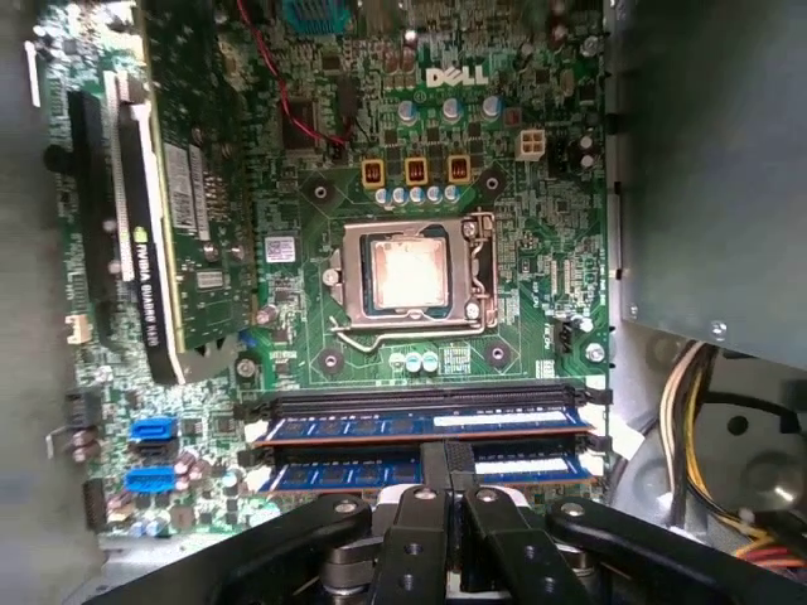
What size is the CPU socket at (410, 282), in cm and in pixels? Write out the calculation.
Actual span ≈ 7.3 cm
Edge pixels: (331, 290), (496, 274)
Span in the image = √((496 - 331)² + (290 - 274)²) = 166 px
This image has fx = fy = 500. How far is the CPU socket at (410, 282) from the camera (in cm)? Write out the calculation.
Distance = focal length × actual span / span in the image = 500 × 7.3 / 166 = 22.0 cm
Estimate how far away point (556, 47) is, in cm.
20.9
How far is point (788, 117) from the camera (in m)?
0.12
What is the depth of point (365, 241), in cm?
21.7
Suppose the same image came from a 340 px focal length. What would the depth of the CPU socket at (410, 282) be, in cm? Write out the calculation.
Distance = focal length × actual span / span in the image = 340 × 7.3 / 166 = 15.0 cm
